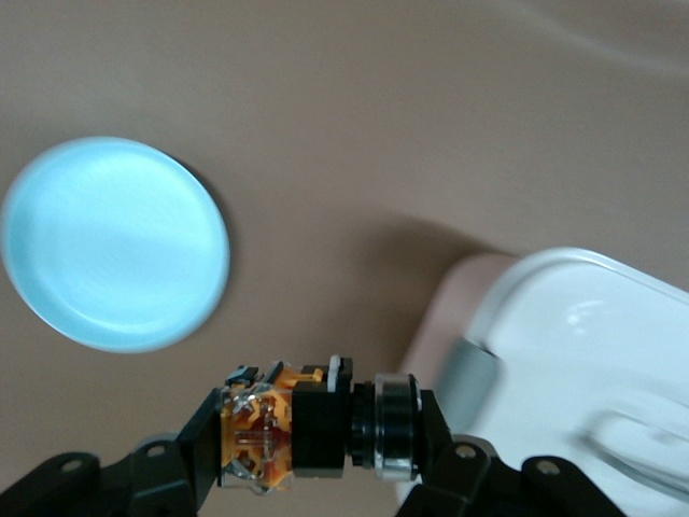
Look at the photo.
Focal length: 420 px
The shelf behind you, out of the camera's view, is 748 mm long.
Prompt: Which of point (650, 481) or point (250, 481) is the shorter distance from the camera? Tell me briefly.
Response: Point (250, 481), it seems.

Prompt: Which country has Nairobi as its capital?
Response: Nairobi is the capital of Kenya.

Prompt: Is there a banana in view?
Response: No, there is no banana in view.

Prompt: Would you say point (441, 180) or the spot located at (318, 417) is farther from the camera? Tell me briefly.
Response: Point (441, 180), I'd say.

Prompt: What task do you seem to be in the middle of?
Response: Gripping and moving a small object

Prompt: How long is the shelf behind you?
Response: The shelf behind me is 748 mm long.

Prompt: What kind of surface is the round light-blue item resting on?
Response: A plain beige-brown surface

